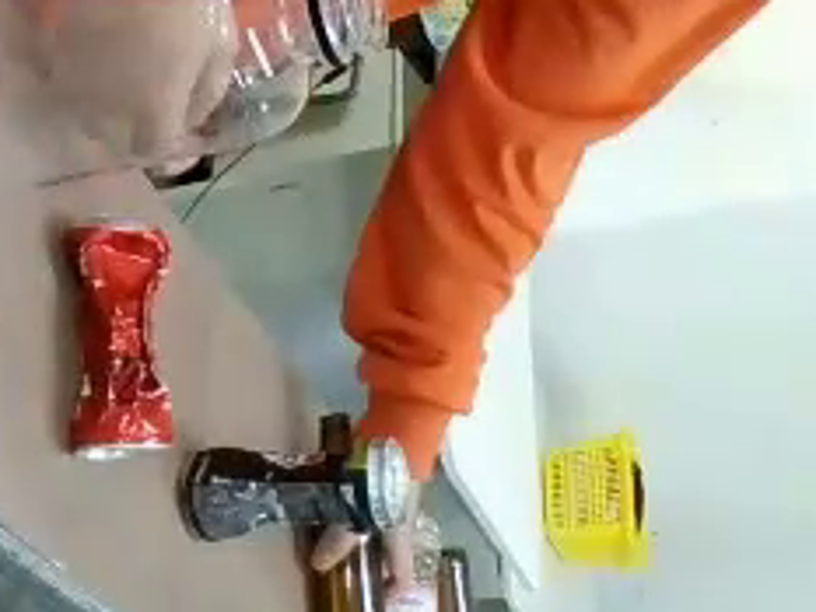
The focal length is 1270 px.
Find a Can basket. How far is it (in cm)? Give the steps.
Position in the image: (593, 484)
Edge pixels: (587, 441), (600, 566)
Apparent span = sqrt((600 - 587)^2 + (566 - 441)^2) = 126 px
Actual span ≈ 25.9 cm
Depth = focal length * actual span / apparent span = 1270 * 25.9 / 126 = 261.1 cm
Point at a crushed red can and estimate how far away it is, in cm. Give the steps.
Position in the image: (124, 414)
Edge pixels: (118, 221), (122, 452)
Apparent span = sqrt((122 - 118)^2 + (452 - 221)^2) = 231 px
Actual span ≈ 11.9 cm
Depth = focal length * actual span / apparent span = 1270 * 11.9 / 231 = 65.4 cm
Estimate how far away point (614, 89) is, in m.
0.758
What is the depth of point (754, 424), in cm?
304.4
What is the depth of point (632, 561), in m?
2.604
